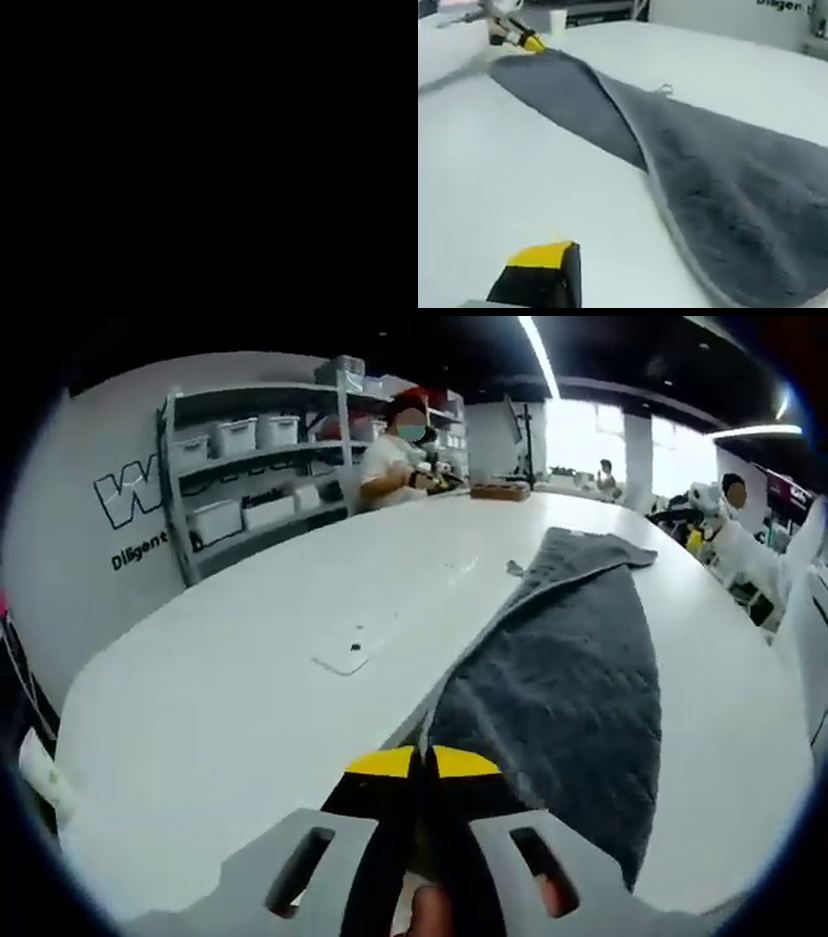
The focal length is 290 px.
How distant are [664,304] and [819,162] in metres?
0.251

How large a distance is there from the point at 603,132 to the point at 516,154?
0.116 m

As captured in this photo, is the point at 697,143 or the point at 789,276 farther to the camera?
the point at 697,143

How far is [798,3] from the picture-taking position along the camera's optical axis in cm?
195.0

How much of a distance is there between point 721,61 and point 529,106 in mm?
508

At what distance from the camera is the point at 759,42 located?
2.388 metres

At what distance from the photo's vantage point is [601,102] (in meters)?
0.442

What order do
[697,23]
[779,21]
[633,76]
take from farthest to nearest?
[697,23], [779,21], [633,76]

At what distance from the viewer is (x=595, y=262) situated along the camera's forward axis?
213 mm

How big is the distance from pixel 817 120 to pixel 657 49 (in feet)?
1.693

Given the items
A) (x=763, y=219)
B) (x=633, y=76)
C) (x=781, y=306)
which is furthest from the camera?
(x=633, y=76)

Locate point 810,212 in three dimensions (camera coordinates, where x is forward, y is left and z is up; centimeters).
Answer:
(20.7, -15.7, -5.6)

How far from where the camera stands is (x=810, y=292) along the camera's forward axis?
0.154m

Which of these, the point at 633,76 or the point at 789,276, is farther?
the point at 633,76

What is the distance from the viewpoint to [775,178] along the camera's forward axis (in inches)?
10.00

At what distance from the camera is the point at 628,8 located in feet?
9.599

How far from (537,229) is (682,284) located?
130 millimetres

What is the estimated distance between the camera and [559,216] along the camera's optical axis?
0.840ft

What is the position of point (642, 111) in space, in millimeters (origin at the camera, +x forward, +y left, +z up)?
(382, -26, 56)

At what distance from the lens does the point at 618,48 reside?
794mm

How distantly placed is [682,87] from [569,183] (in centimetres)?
31.7

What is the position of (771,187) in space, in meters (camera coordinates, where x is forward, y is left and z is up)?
(0.248, -0.139, -0.036)

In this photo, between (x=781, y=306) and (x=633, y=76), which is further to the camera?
(x=633, y=76)
